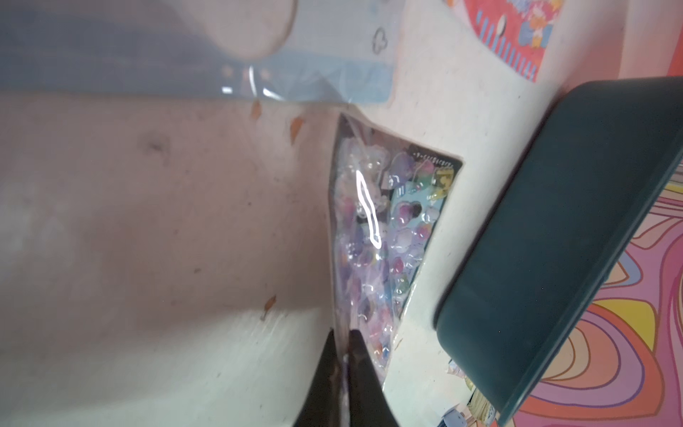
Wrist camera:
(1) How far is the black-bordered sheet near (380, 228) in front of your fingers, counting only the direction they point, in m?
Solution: I'd say 0.03 metres.
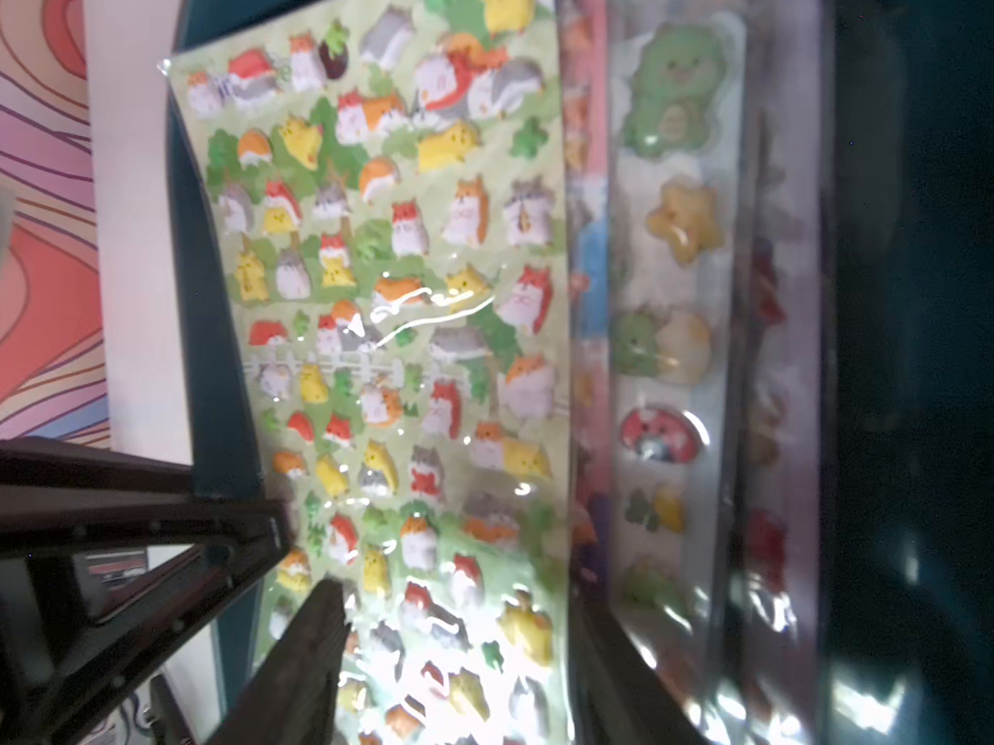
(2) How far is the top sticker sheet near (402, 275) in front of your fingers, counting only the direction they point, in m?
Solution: I'd say 0.04 metres.
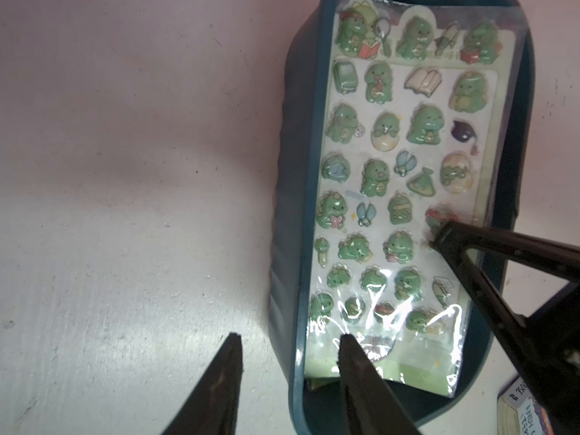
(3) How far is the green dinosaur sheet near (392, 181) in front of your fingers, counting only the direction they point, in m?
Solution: I'd say 0.08 metres.
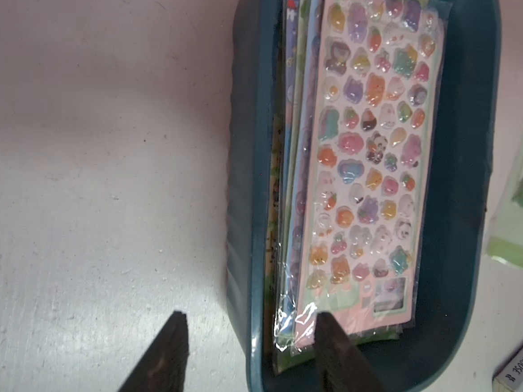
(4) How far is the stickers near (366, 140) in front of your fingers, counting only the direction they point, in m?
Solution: I'd say 0.11 metres.
